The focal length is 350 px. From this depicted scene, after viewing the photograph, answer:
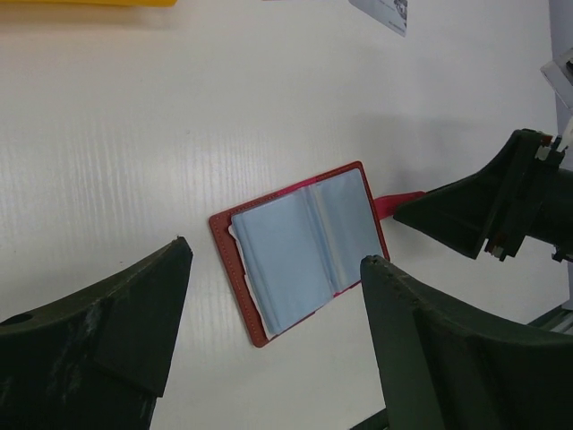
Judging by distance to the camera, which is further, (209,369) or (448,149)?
(448,149)

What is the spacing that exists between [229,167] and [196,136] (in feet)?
0.103

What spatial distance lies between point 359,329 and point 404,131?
20.8 centimetres

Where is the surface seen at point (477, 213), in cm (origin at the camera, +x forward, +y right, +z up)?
(27.6, 15.0, 0.4)

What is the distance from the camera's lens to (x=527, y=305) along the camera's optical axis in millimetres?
526

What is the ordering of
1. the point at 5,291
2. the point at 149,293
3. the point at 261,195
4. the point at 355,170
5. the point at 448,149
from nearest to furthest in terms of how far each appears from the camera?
the point at 149,293, the point at 5,291, the point at 261,195, the point at 355,170, the point at 448,149

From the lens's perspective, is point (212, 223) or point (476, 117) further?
point (476, 117)

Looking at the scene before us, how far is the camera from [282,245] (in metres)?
0.268

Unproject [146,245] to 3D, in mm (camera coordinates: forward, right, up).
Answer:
(218, -89, -16)

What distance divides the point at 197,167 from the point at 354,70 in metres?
0.186

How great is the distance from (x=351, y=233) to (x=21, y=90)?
0.814 feet

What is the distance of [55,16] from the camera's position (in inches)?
7.68

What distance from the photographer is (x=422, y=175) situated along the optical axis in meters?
0.384

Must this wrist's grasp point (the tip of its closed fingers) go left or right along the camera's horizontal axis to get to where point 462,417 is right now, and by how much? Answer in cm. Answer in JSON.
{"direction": "right", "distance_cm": 4.0}

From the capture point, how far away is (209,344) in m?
0.239

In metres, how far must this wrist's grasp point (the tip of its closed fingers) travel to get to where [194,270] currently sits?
0.104

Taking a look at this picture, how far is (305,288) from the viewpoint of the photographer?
0.277m

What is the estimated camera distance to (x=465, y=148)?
1.437 ft

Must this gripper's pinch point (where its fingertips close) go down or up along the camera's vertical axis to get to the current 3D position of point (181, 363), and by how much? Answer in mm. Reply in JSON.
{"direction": "down", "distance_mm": 76}

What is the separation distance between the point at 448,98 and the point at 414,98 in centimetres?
7.1

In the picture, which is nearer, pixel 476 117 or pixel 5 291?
pixel 5 291

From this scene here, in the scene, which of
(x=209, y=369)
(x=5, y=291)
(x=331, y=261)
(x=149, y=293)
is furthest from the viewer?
(x=331, y=261)

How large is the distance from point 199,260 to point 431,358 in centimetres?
18.5

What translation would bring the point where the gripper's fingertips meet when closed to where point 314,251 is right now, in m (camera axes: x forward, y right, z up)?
(0.134, 0.027, -0.007)

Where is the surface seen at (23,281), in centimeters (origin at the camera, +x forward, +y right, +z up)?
(18.3, -14.0, -3.3)

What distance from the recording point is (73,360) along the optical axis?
7.1 centimetres

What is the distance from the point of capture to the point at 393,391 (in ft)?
0.337
